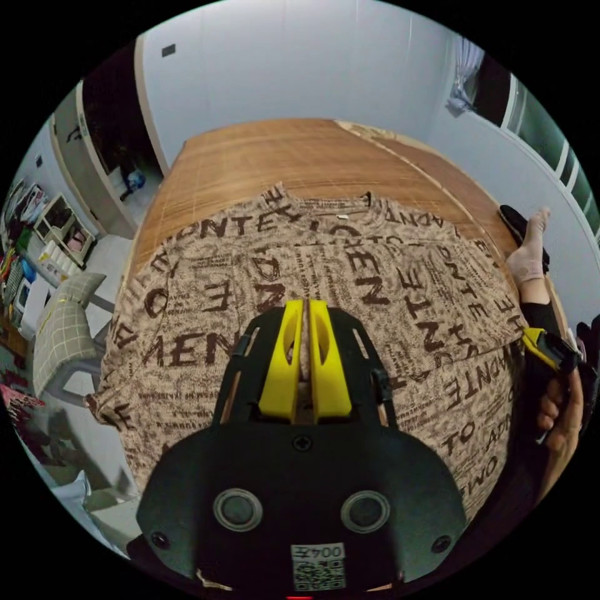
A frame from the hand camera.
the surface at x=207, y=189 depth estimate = 308 mm.
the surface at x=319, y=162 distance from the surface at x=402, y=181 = 243 mm.
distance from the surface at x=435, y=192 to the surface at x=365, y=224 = 391 mm.
